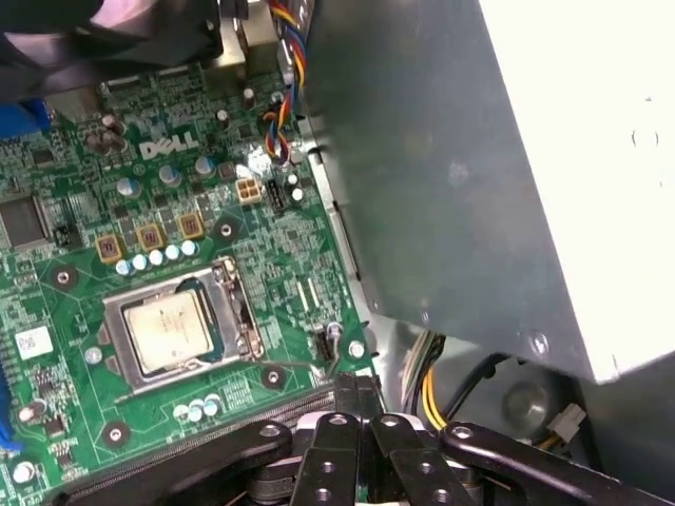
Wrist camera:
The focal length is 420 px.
Operator: Checking: how far is the spot at (107,285) from my camera right now? Measure in metres.
Robot: Roughly 0.191 metres.
Operator: Checking: how far is the spot at (606,361) from my camera right now? Measure in metres.
Robot: Roughly 0.077 metres.
Operator: Checking: how far is the spot at (158,175) from my camera right now? Measure in metres.
Robot: Roughly 0.197 metres.
Operator: Checking: how far is the spot at (233,341) from my camera right now? Measure in metres.
Robot: Roughly 0.196 metres.
Operator: Checking: how far is the spot at (233,413) from my camera right now? Measure in metres.
Robot: Roughly 0.200 metres.
Operator: Checking: how far is the spot at (401,197) from my camera right now? Measure in metres.
Robot: Roughly 0.138 metres.
Operator: depth from camera for the spot at (232,185)
Measure in metres.
Robot: Roughly 0.203 metres.
